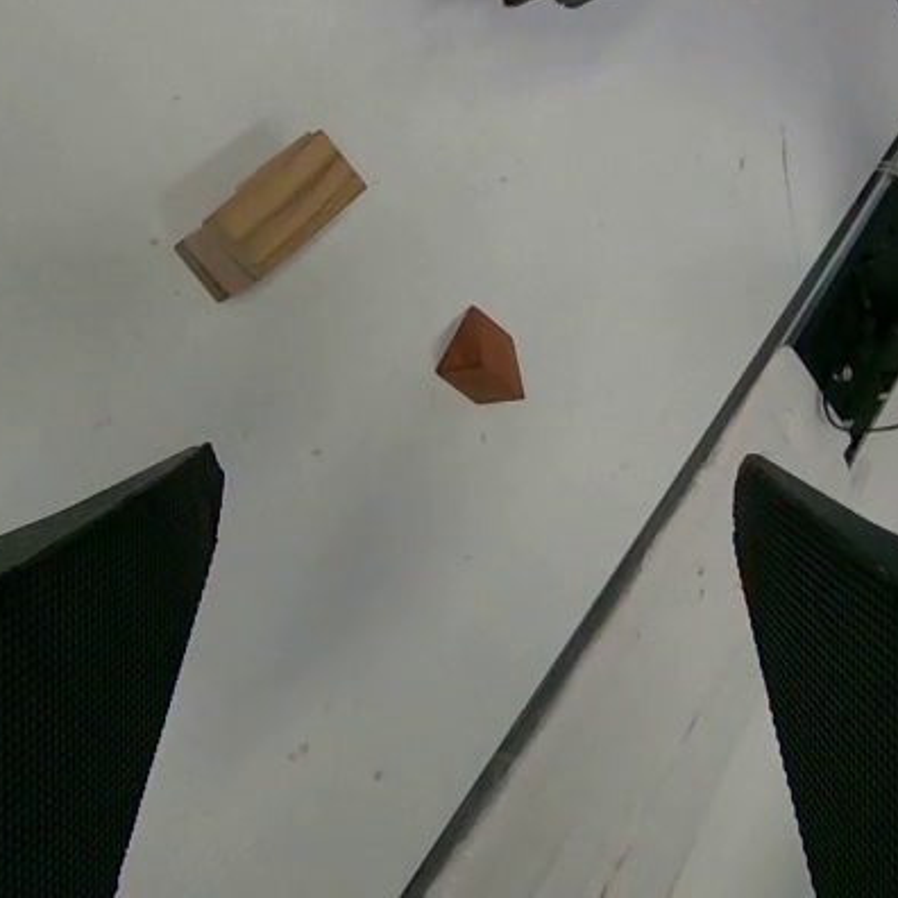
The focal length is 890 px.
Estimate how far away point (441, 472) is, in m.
0.430
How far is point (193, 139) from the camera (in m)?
0.381
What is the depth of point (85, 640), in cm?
10.2
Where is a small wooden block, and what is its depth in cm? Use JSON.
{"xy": [477, 366], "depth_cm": 40.7}
